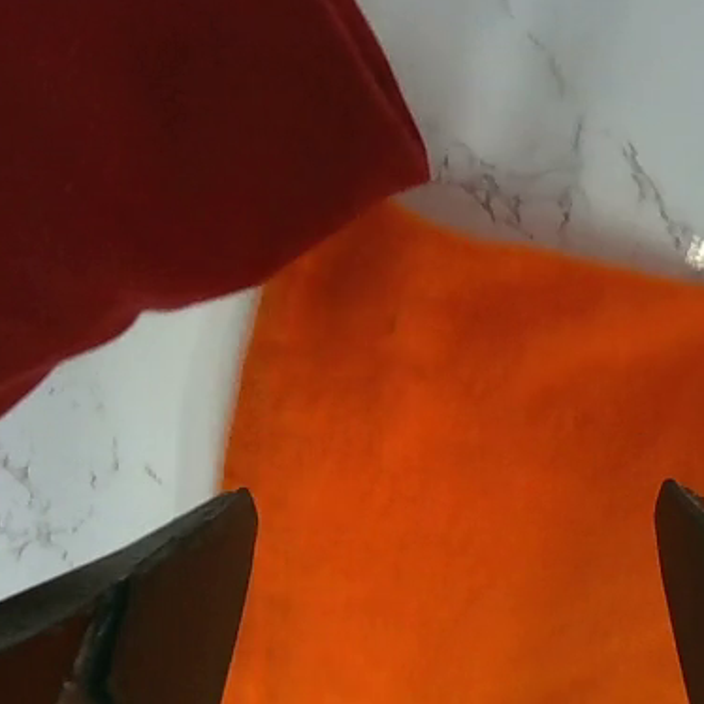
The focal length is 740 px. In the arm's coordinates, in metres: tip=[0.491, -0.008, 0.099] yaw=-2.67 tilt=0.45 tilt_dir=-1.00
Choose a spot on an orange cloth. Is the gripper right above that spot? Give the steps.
Orange cloth: pixel (469, 415)
Where the gripper would land: (466, 366)
Gap right in the picture ≈ 0.001 m
Gap up in the picture ≈ -0.016 m
Picture right, in the arm's axes = (cos(yaw), sin(yaw)) = (cos(-2.67), sin(-2.67)) = (-0.891, -0.454)
Picture up, in the arm's axes = (-sin(yaw), cos(yaw)) = (0.454, -0.891)
Move = gap right × picture right + gap up × picture up = 0.001 × (-0.891, -0.454) + (-0.016) × (0.454, -0.891) = (-0.008, 0.014) m
Goal = tip + move = (0.491, -0.008) + (-0.008, 0.014) = (0.483, 0.006) m
Length of the move = √((-0.008)² + 0.014²) = 0.016 m
Lined up (within 0.02 m)? 0.016 < 0.02, so yes
